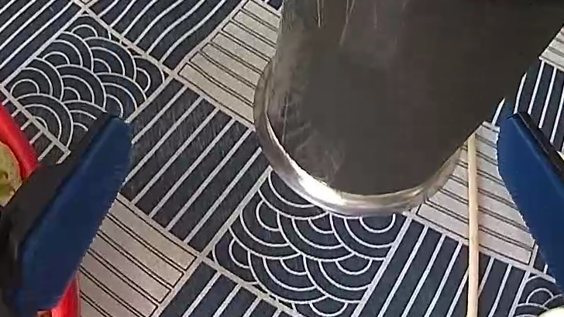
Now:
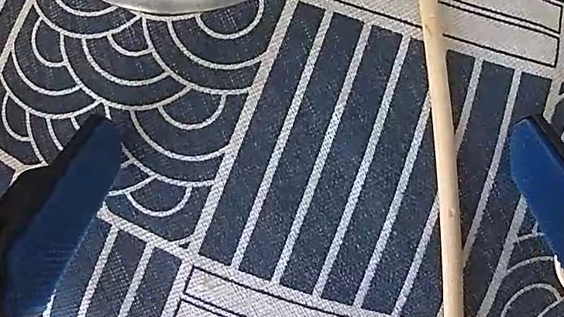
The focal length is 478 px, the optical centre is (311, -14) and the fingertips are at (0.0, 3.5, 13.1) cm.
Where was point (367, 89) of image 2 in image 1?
[440, 265]
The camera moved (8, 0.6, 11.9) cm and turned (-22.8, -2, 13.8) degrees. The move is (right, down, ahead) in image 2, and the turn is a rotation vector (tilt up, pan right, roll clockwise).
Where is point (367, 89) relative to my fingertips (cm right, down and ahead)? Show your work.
Same point in image 1: (440, 265)
Lens distortion: too large to triangulate
Depth ~ 11.8 cm
Right of the camera = (x - centre x) * depth / focal length = (367 - 311) * 11.8 / 478 = 1.4 cm
Down from the camera = (y - centre y) * depth / focal length = (89 - (-14)) * 11.8 / 478 = 2.5 cm
Offset = (right, down, depth) - fingertips = (1.4, 2.5, 11.8) - (0.0, 3.5, 13.1) = (1.4, -1.0, -1.3) cm
Between the fingers? maybe
